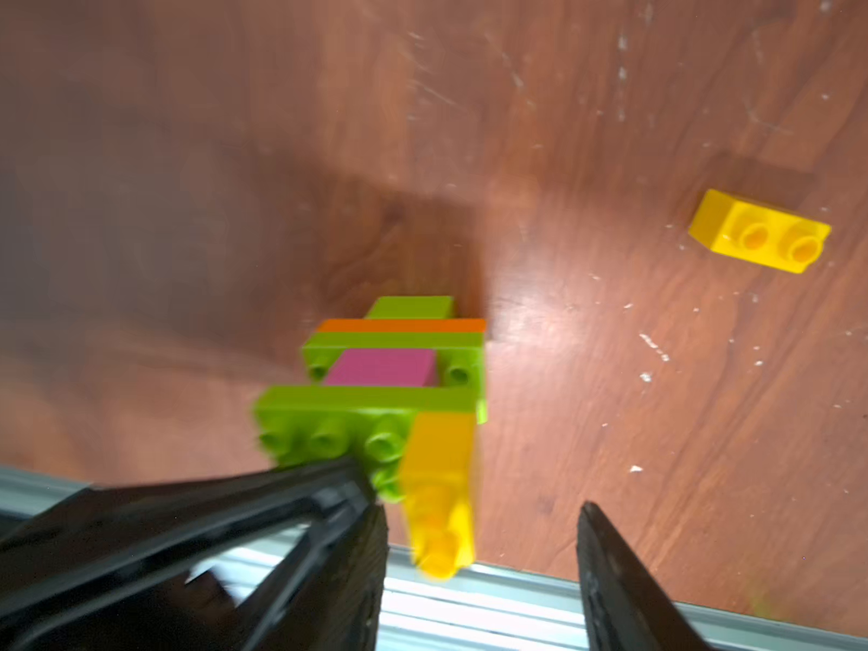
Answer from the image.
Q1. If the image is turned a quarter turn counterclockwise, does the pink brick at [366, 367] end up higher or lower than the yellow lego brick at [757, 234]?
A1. lower

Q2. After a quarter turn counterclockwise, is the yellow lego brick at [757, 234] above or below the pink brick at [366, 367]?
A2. above

